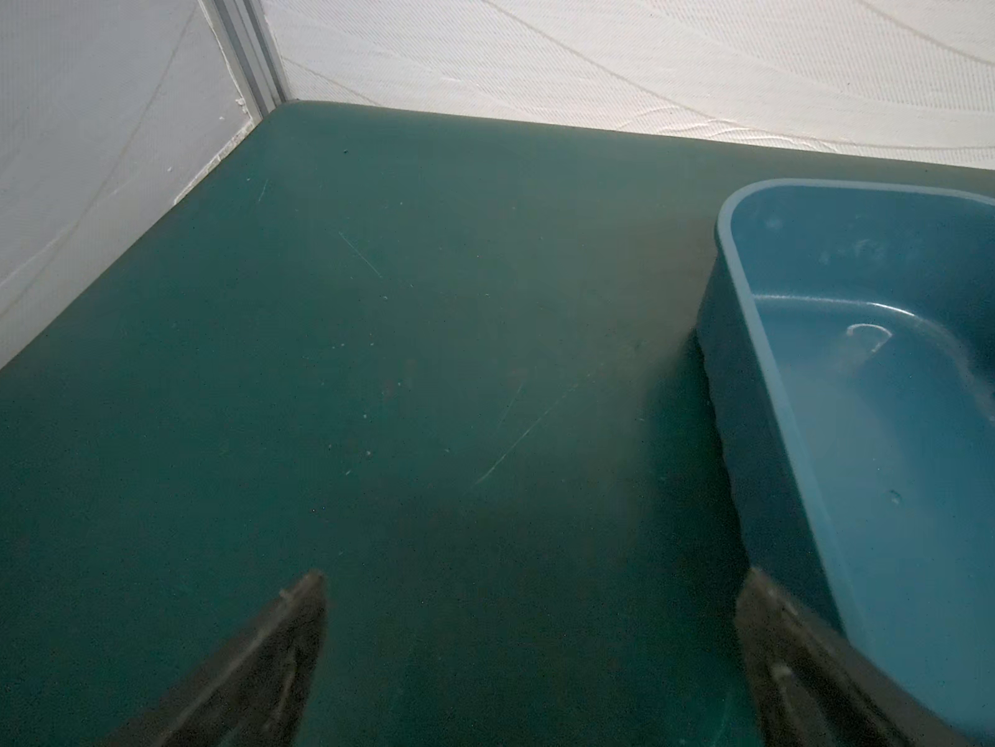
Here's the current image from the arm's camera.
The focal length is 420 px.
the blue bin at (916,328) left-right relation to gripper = Right.
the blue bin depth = 0.23 m.
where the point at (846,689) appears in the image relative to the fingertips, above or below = Below.
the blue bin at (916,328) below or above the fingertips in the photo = Above.
